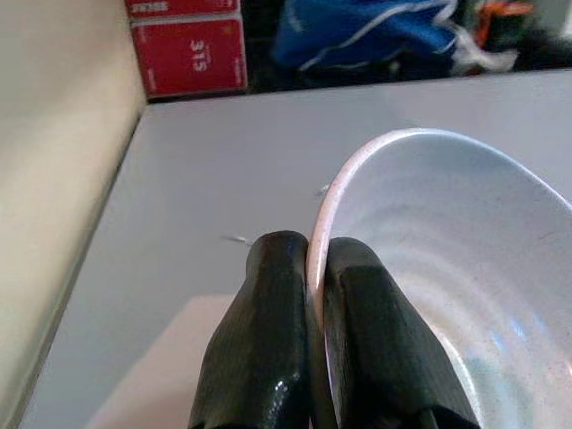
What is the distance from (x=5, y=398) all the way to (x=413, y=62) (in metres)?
0.68

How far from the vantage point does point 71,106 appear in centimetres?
32.1

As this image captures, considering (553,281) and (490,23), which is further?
(490,23)

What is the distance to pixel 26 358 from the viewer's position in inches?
8.40

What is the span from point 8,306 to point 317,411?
203 mm

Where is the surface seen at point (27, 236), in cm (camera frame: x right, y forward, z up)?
(-15.0, 23.3, -1.3)

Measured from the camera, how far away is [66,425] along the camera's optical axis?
0.19 m

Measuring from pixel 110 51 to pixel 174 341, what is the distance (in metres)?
0.36

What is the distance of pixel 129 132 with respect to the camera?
47.7 centimetres

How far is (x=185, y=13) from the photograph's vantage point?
0.54 m

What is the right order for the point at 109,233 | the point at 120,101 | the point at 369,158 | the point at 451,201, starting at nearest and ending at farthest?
the point at 369,158 < the point at 451,201 < the point at 109,233 < the point at 120,101

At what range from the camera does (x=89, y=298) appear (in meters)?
0.26

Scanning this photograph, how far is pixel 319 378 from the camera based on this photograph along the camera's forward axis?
0.07 metres

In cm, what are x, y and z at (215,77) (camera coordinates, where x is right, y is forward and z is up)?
(-10.3, 59.3, 20.0)

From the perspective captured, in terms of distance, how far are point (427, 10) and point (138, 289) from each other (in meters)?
0.60

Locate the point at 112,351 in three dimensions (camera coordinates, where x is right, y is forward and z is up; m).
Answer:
(-0.095, 0.221, -0.075)

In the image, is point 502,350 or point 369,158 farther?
point 502,350

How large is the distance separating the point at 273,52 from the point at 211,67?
0.540 feet

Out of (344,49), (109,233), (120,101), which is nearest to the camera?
(109,233)

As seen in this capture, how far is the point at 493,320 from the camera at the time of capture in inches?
6.63

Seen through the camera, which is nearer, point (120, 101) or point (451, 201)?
point (451, 201)

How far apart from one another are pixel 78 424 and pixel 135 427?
1.11 inches

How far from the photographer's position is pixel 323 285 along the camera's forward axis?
0.260ft
